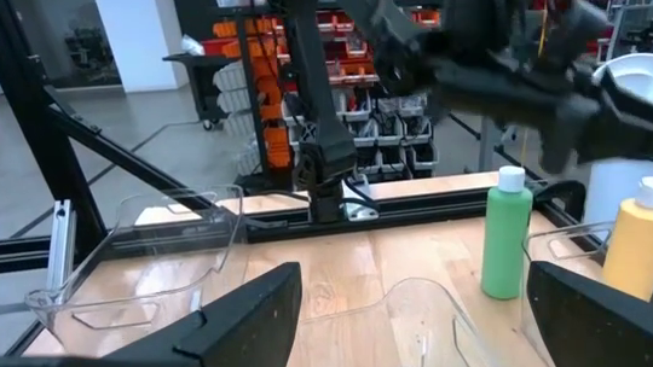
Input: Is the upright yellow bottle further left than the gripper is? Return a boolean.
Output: false
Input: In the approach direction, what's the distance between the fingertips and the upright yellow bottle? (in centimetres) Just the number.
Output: 25.0
